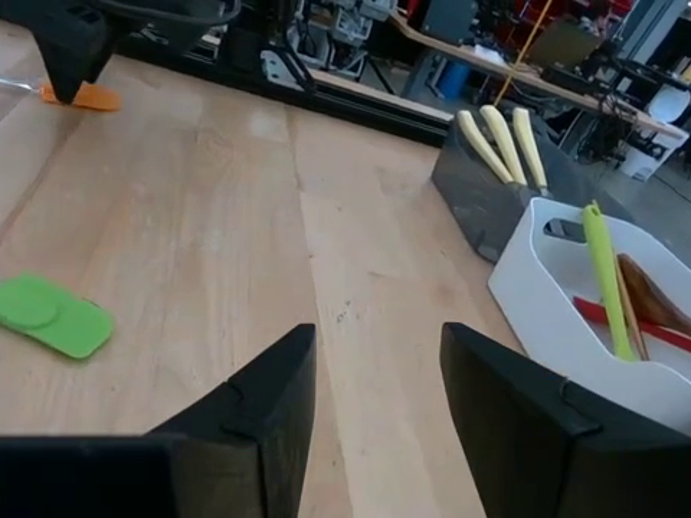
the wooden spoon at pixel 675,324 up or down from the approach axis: Down.
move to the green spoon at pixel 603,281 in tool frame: 19.7 cm right / 8.2 cm down / 23.4 cm forward.
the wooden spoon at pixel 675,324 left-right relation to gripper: Right.
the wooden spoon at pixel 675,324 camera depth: 33.5 cm.
